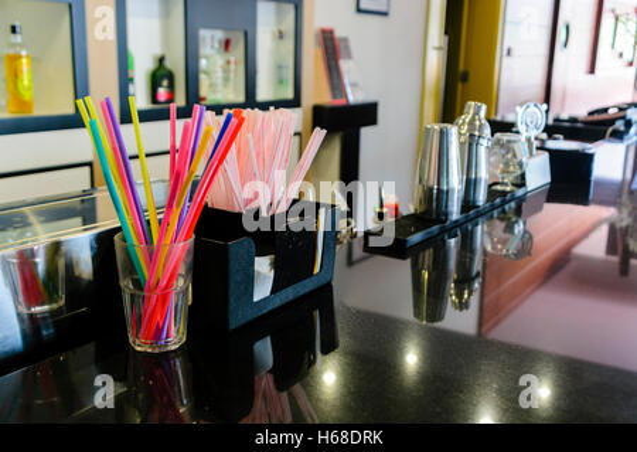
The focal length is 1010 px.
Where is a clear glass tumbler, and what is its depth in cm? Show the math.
Position in the image: (155, 292)
Edges: (152, 245), (159, 352)
Size in the image = sqrt((159 - 152)**2 + (352 - 245)**2) = 107 px
Actual size ~ 10.2 cm
Distance from the camera = focal length * actual size / size in the image = 1010 * 10.2 / 107 = 96.3 cm
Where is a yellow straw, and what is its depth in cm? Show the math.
Position in the image: (183, 197)
Edges: (153, 282), (208, 126)
Size in the image = sqrt((208 - 153)**2 + (282 - 126)**2) = 165 px
Actual size ~ 15.7 cm
Distance from the camera = focal length * actual size / size in the image = 1010 * 15.7 / 165 = 96.1 cm
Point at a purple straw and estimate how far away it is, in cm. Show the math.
Position in the image: (128, 169)
Edges: (108, 98), (149, 243)
Size in the image = sqrt((149 - 108)**2 + (243 - 98)**2) = 151 px
Actual size ~ 14.1 cm
Distance from the camera = focal length * actual size / size in the image = 1010 * 14.1 / 151 = 94.3 cm
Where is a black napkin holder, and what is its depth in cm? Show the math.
Position in the image: (241, 254)
Edges: (193, 295), (337, 220)
Size in the image = sqrt((337 - 193)**2 + (295 - 220)**2) = 162 px
Actual size ~ 17.1 cm
Distance from the camera = focal length * actual size / size in the image = 1010 * 17.1 / 162 = 106.6 cm
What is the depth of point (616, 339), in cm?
107.7
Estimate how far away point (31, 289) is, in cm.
96.7
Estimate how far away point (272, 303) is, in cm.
108.6
